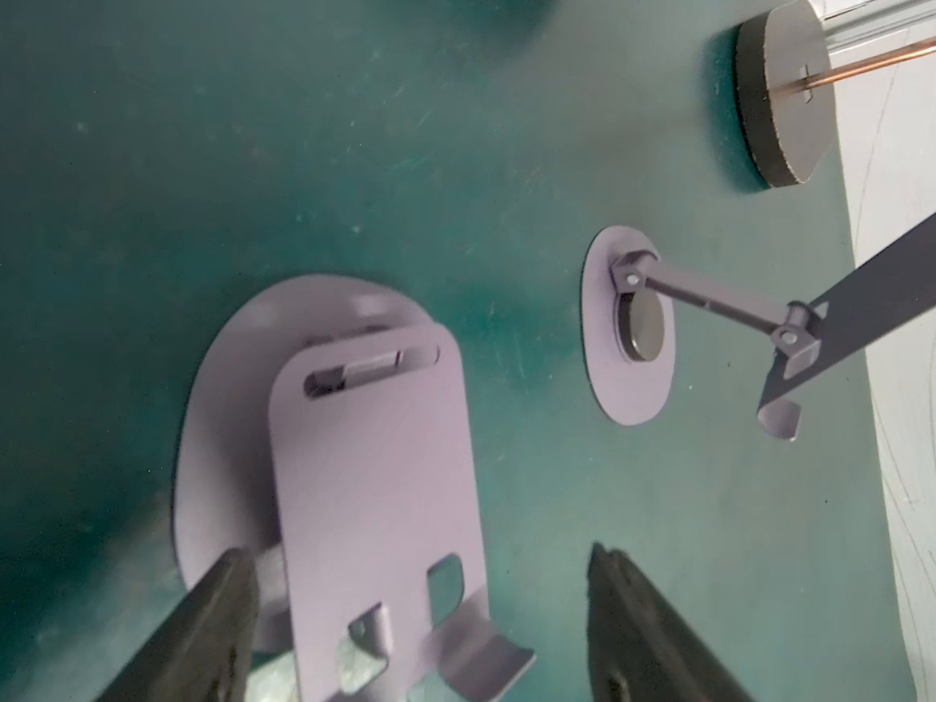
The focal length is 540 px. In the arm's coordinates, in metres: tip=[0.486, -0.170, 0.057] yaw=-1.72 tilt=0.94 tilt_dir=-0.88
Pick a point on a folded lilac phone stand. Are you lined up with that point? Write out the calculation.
Folded lilac phone stand: pixel (374, 479)
Going straight down, the gripper lands at: (342, 548)
Offset right in the image ≈ 0.008 m
Offset up in the image ≈ 0.012 m
Image right, in the arm's axes = (cos(yaw), sin(yaw)) = (cos(-1.72), sin(-1.72)) = (-0.149, -0.989)
Image up, in the arm's axes = (-sin(yaw), cos(yaw)) = (0.989, -0.149)
Move = offset right * image right + offset up * image up = 0.008 * (-0.149, -0.989) + 0.012 * (0.989, -0.149) = (0.011, -0.010) m
Goal = tip + move = (0.486, -0.170) + (0.011, -0.010) = (0.497, -0.180) m
Length of the move = sqrt(0.011^2 + (-0.010)^2) = 0.015 m
Lined up (within 0.02 m)? 0.015 < 0.02, so yes
